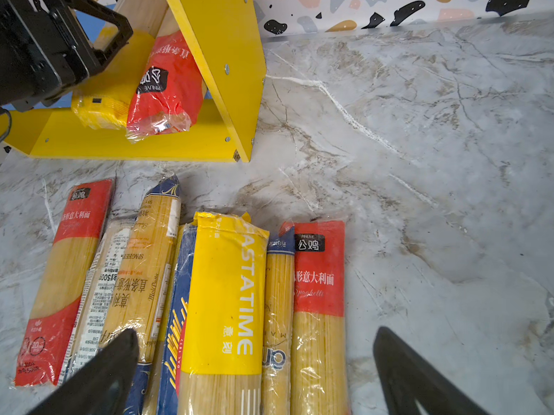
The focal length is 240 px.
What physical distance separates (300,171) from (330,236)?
0.117m

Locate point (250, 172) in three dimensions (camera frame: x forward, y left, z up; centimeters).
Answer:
(39.0, 4.5, 5.3)

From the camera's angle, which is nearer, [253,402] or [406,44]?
[253,402]

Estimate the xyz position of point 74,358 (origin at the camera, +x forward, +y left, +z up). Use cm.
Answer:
(28.7, 25.8, -18.0)

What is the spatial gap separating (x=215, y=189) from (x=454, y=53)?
442 millimetres

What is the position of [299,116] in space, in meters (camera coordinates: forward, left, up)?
(0.415, -0.037, 0.146)

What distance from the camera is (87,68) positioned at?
188 mm

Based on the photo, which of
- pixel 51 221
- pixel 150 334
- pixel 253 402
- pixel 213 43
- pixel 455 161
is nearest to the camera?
pixel 253 402

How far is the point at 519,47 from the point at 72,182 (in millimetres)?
801

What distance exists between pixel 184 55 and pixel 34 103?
0.473ft

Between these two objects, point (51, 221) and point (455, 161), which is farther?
point (51, 221)

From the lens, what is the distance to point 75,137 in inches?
18.59

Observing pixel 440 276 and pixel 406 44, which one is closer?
pixel 440 276

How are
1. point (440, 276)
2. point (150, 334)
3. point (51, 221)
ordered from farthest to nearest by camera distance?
point (51, 221) > point (440, 276) > point (150, 334)

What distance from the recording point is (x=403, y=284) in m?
0.302

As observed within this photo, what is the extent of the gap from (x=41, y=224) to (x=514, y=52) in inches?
33.29

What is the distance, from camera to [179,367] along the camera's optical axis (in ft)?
0.807

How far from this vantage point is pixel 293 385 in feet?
0.836

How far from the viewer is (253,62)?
1.248 feet

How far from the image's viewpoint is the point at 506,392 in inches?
10.09

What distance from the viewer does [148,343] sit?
0.878ft

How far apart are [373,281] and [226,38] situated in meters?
0.327

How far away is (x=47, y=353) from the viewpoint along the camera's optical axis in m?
0.296
